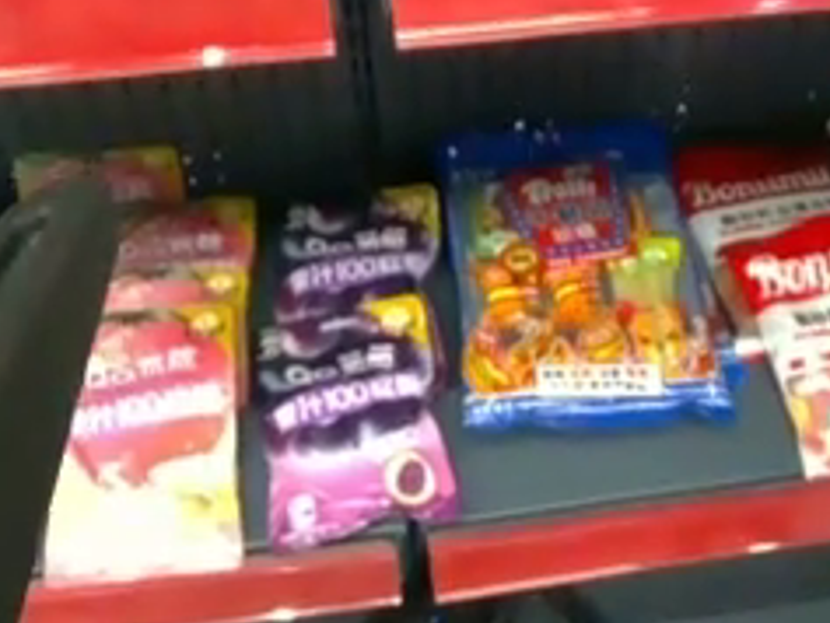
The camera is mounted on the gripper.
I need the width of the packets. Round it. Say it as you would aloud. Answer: fifteen centimetres
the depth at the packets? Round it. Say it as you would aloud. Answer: seventy-two centimetres
